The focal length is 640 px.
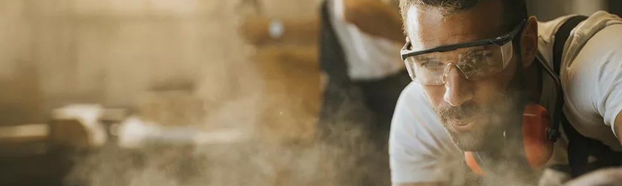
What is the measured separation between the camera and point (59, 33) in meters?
4.89

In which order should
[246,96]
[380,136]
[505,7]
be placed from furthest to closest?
[246,96]
[380,136]
[505,7]

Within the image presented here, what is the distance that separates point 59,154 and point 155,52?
1.98 metres

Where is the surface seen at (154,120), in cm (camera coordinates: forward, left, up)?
(361, 87, -15)

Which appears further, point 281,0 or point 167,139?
point 281,0

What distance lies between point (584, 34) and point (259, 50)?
162cm

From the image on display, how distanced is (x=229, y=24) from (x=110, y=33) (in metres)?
0.96

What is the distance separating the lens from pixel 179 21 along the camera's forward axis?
5.21 metres

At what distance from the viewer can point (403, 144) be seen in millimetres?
1406

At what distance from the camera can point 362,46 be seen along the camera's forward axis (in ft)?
5.63

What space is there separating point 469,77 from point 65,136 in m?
2.68

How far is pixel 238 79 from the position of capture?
16.2 feet

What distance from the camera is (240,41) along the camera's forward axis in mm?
4598

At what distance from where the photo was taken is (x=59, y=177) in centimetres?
348

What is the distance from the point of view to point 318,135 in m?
1.82

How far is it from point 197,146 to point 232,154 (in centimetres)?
55

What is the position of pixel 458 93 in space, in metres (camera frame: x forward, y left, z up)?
(1.10, -0.25, 0.00)

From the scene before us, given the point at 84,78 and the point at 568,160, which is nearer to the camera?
the point at 568,160

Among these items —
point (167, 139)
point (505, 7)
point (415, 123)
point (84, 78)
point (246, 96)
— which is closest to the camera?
point (505, 7)

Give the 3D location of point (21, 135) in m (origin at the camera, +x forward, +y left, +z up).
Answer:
(3.66, 1.63, -0.24)

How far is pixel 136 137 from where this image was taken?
130 inches

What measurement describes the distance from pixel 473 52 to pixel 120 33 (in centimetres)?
438

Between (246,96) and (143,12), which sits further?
(143,12)
